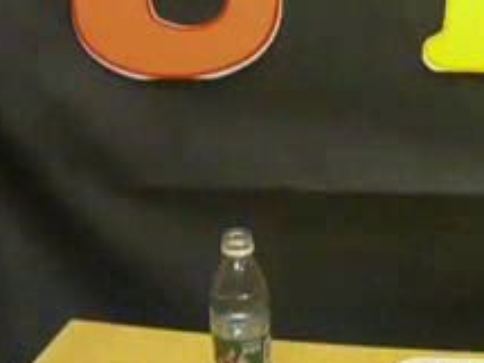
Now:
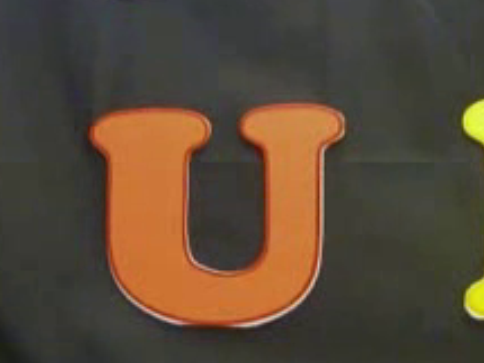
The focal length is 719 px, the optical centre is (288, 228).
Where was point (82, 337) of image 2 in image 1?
[50, 99]
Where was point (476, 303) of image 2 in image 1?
[433, 55]
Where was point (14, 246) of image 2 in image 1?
out of view
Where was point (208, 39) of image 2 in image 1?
out of view
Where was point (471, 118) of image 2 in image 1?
out of view
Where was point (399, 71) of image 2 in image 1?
out of view
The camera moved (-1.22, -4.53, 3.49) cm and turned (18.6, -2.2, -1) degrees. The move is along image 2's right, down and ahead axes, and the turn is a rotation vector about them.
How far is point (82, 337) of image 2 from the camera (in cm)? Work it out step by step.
In image 1: (50, 99)
Lens distortion: too large to triangulate
Depth by eye ≈ 88.2 cm
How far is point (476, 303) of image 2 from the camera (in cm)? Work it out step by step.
In image 1: (433, 55)
Lens distortion: too large to triangulate
Depth by eye ≈ 83.4 cm
